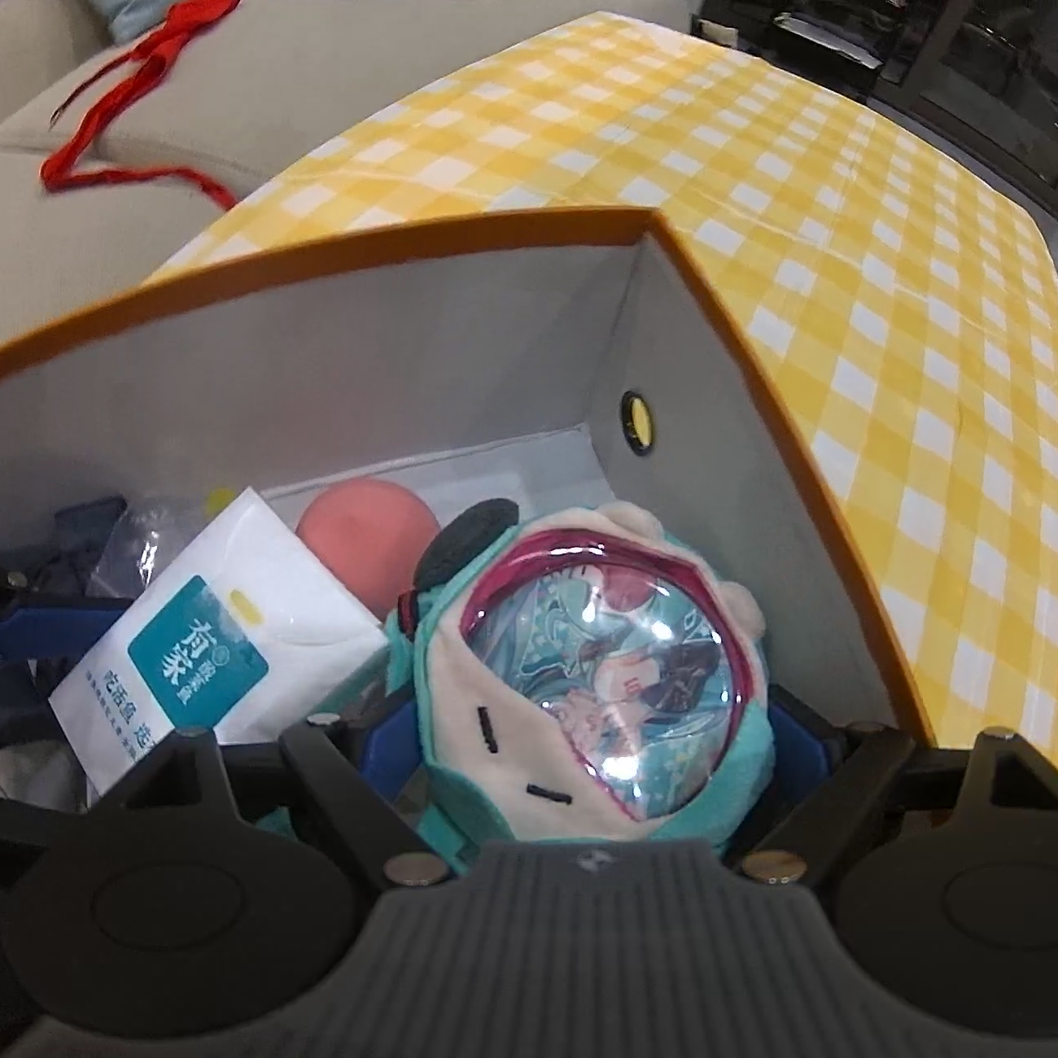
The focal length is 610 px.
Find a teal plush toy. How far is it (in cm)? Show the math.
Location: (599, 683)
Edges: (415, 693), (764, 667)
Apparent size = sqrt((764 - 415)^2 + (693 - 667)^2) = 350 px
Actual size: about 7.5 cm
Depth = focal length * actual size / apparent size = 610 * 7.5 / 350 = 13.1 cm
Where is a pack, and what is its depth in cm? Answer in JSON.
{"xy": [207, 643], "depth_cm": 13.7}
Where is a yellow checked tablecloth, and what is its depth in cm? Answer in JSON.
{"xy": [891, 269], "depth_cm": 37.2}
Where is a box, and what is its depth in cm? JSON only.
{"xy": [756, 461], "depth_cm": 14.8}
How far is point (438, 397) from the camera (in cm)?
20.4
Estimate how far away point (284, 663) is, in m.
0.141
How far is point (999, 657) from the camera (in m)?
0.259
